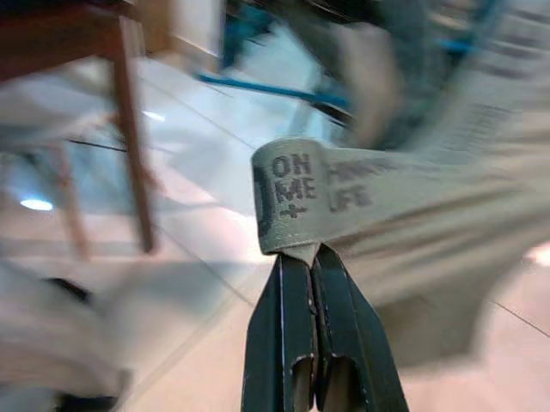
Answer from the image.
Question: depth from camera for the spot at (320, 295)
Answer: approximately 8.0 cm

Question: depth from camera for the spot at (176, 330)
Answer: approximately 85.8 cm

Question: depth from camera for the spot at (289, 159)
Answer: approximately 11.2 cm

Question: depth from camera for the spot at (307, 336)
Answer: approximately 7.0 cm

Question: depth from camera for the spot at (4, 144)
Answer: approximately 77.7 cm

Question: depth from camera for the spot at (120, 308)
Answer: approximately 86.4 cm

